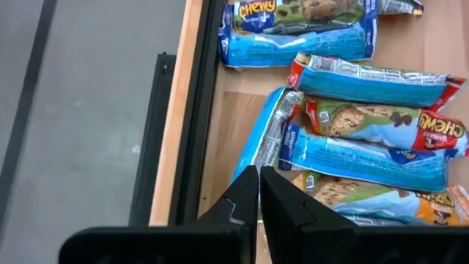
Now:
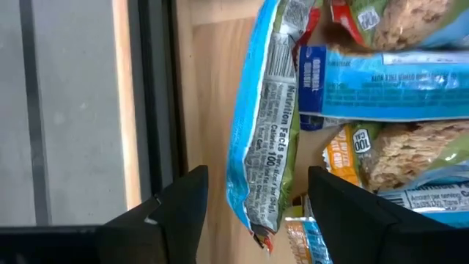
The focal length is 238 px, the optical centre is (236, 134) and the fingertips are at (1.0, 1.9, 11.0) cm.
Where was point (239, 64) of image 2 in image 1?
[250, 121]
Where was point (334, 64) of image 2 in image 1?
[302, 136]
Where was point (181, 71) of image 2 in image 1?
[211, 116]
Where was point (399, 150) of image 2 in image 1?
[327, 190]
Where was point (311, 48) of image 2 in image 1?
[291, 125]
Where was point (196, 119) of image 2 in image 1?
[214, 148]
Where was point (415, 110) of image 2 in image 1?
[338, 170]
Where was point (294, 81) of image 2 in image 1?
[279, 141]
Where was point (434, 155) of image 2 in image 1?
[343, 196]
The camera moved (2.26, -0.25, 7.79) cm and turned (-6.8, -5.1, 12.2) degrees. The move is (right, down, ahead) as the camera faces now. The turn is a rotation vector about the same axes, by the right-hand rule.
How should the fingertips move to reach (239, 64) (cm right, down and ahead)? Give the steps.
Match in image 1: (250, 121)
Lens distortion: small
With the camera's turn undone = (250, 121) rotated by (6.8, 5.1, -12.2) degrees = (265, 87)
Parallax in x = 265 - 239 = 26 px
Pixels from centre = 265 - 236 = 29 px
Depth = (focal length · move right - pixels from centre · move ahead) / parallax = (238 · 2.26 - 29 · 7.79) / 26 = (537.88 - 225.91) / 26 = 311.97 / 26 = 12.0 cm
Right of the camera = (x - centre x) · depth / focal length = (239 - 236) · 12.0 / 238 = 0.2 cm
Down from the camera = (y - centre y) · depth / focal length = (64 - 134) · 12.0 / 238 = -3.5 cm
Offset = (right, down, depth) - fingertips = (0.2, -3.5, 12.0) - (1.0, 1.9, 11.0) = (-0.8, -5.4, 1.0) cm
Is that point where the fingertips would close? no
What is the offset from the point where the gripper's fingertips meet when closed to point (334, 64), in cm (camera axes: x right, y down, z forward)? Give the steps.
Match in image 1: (302, 136)
Lens distortion: small
With the camera's turn undone = (302, 136) rotated by (6.8, 5.1, -12.2) degrees = (322, 91)
Parallax in y = 91 - 64 = 27 px
Pixels from centre = 91 - 134 = -43 px
Depth = (focal length · move down - pixels from centre · move ahead) / parallax = (238 · (-0.25) - (-43) · 7.79) / 27 = (-59.5 - (-334.97)) / 27 = 275.47 / 27 = 10.2 cm
Right of the camera = (x - centre x) · depth / focal length = (334 - 236) · 10.2 / 238 = 4.2 cm
Down from the camera = (y - centre y) · depth / focal length = (64 - 134) · 10.2 / 238 = -3.0 cm
Offset = (right, down, depth) - fingertips = (4.2, -3.0, 10.2) - (1.0, 1.9, 11.0) = (3.2, -4.9, -0.8) cm
Is that point where the fingertips would close? no
